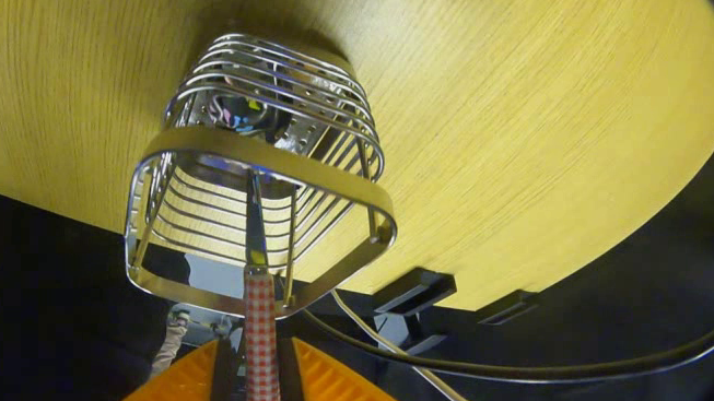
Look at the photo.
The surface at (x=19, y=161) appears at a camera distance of 18.3 cm.
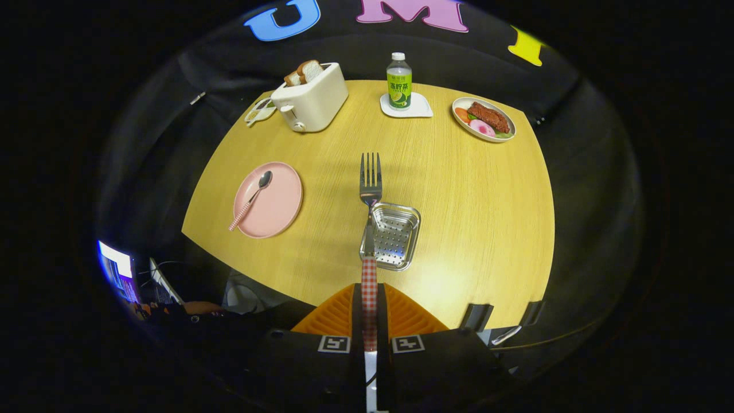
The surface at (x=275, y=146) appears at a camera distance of 47.1 cm.
